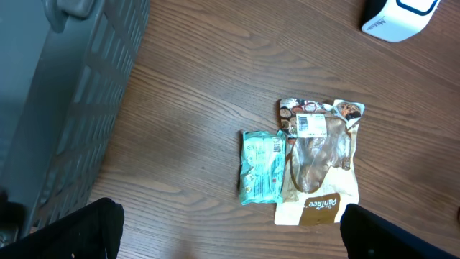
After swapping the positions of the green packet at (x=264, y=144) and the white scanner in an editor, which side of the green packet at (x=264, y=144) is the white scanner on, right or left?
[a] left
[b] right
[a] left
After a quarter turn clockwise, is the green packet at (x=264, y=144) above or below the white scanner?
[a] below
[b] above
[b] above
